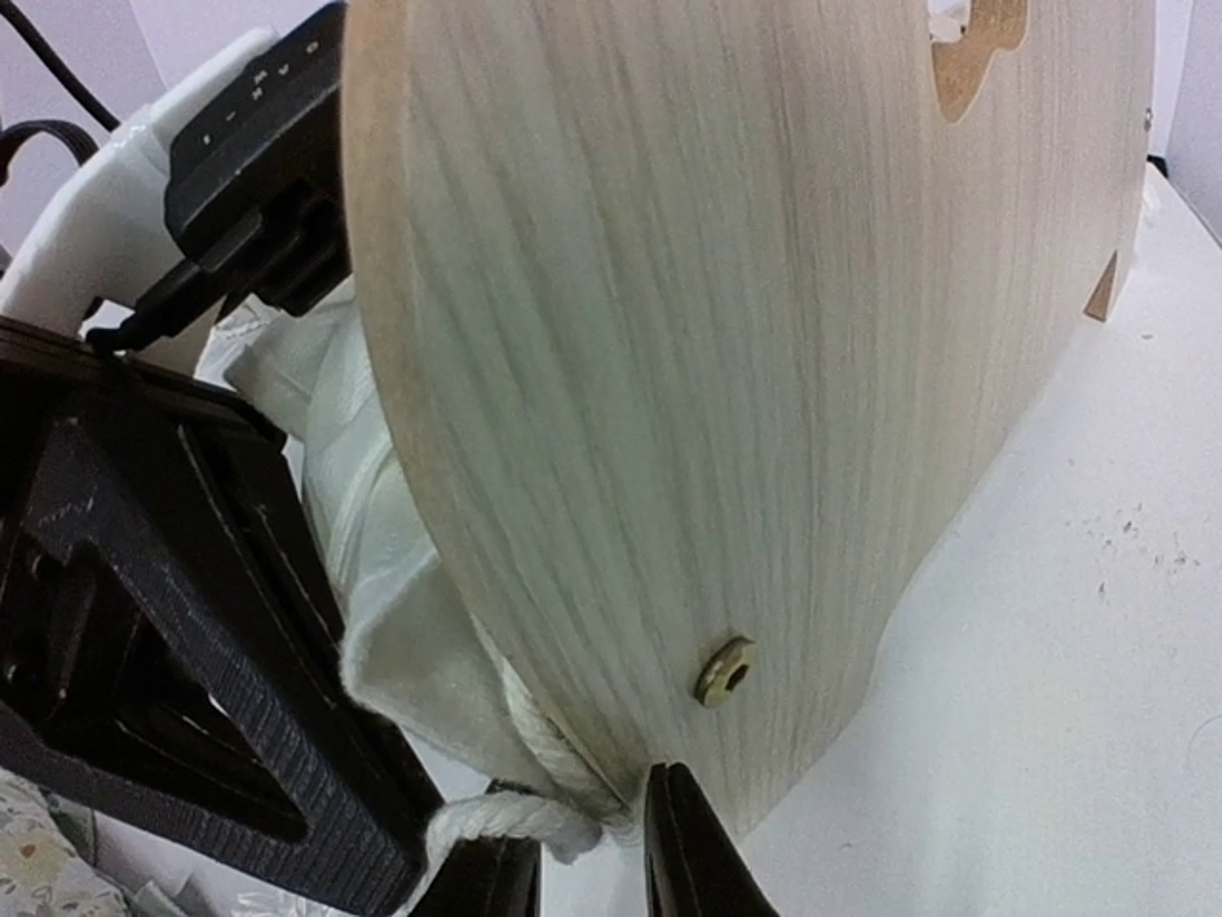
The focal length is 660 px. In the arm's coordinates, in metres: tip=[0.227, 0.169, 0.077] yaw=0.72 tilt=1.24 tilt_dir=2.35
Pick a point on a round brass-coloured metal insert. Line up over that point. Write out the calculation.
Round brass-coloured metal insert: at (724, 671)
Going straight down, the gripper lands at: (593, 794)
Error right in the image ≈ 0.022 m
Error up in the image ≈ 0.014 m
Image right, in the arm's axes = (cos(yaw), sin(yaw)) = (cos(0.72), sin(0.72)) = (0.752, 0.659)
Image up, in the arm's axes = (-sin(yaw), cos(yaw)) = (-0.659, 0.752)
Move = error right × image right + error up × image up = 0.022 × (0.752, 0.659) + 0.014 × (-0.659, 0.752) = (0.007, 0.025) m
Goal = tip + move = (0.227, 0.169) + (0.007, 0.025) = (0.234, 0.194) m
Distance to move = √(0.007² + 0.025²) = 0.026 m
Already lined up (within 0.02 m)? 0.026 ≥ 0.02, so no
